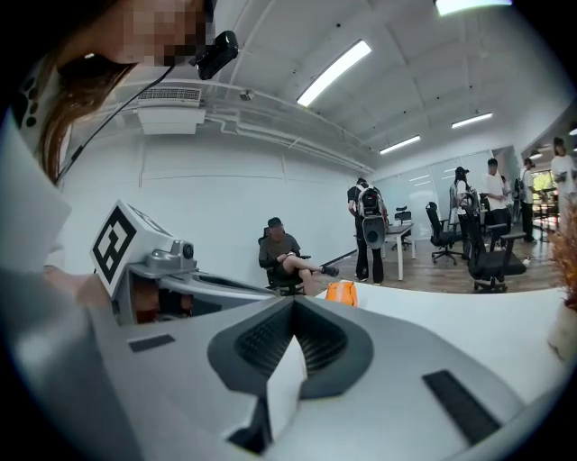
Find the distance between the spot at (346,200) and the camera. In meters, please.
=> 3.928 m, roughly.
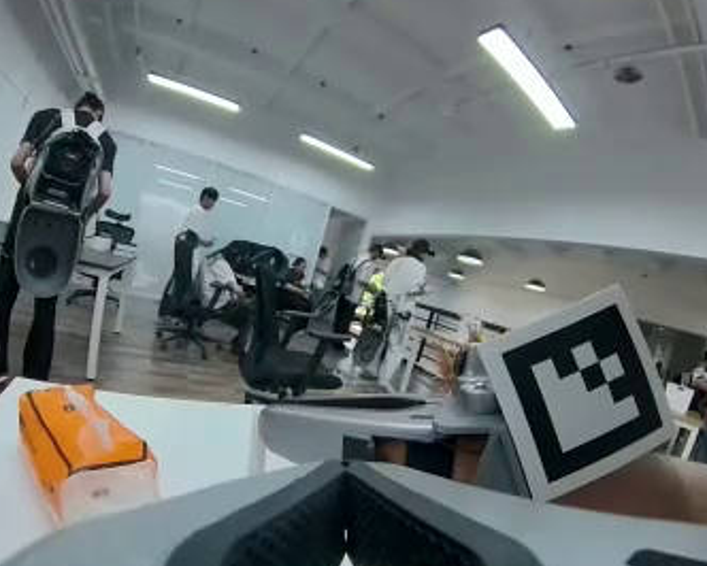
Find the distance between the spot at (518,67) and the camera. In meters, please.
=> 1.874 m, roughly.
